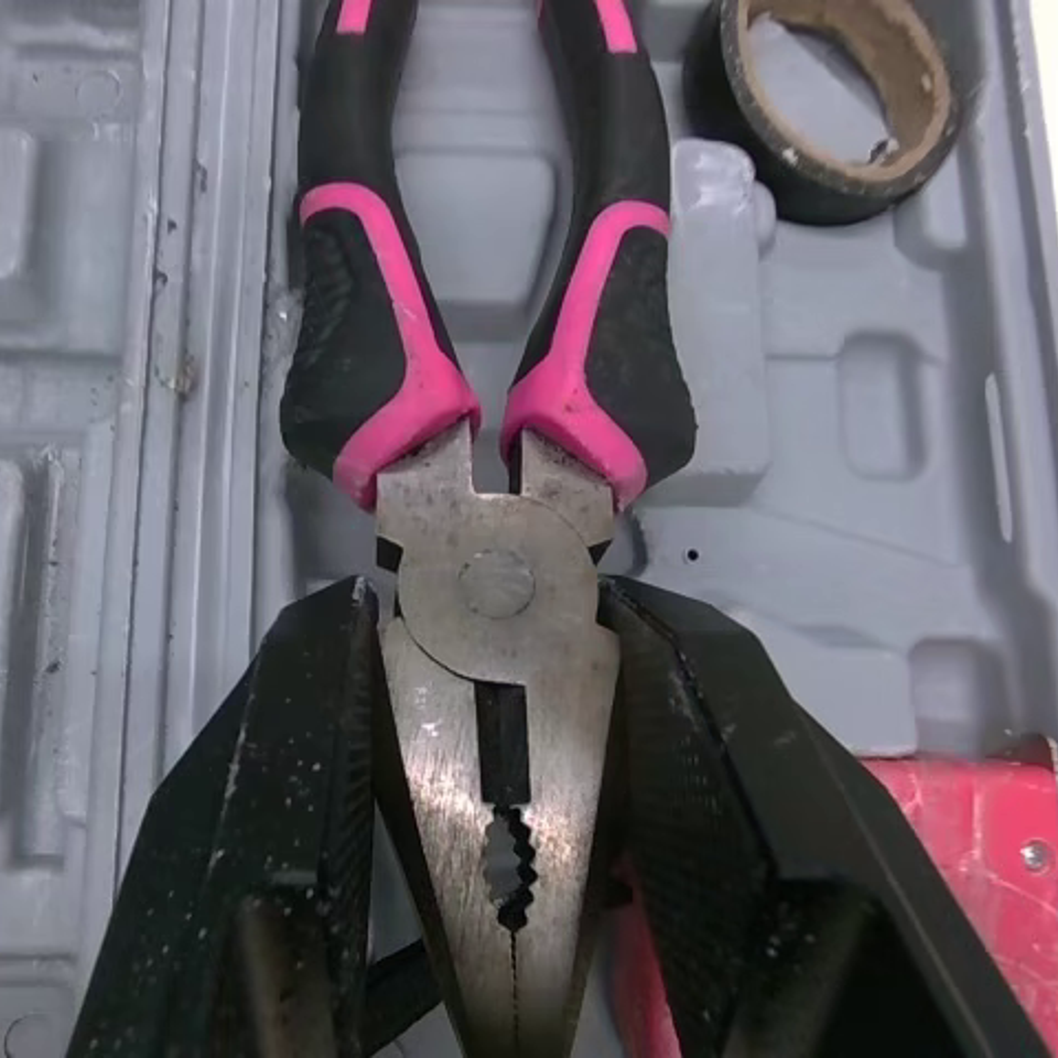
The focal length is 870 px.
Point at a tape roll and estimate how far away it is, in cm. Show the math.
Location: (821, 188)
Edges: (688, 112), (957, 112)
Size in the image = 957 − 688 = 269 px
Real size ≈ 4.1 cm
Depth = focal length × real size ÷ size in the image = 870 × 4.1 ÷ 269 = 13.3 cm
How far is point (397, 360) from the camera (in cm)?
9.6
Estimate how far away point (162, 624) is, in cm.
11.0
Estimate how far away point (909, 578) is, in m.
0.13
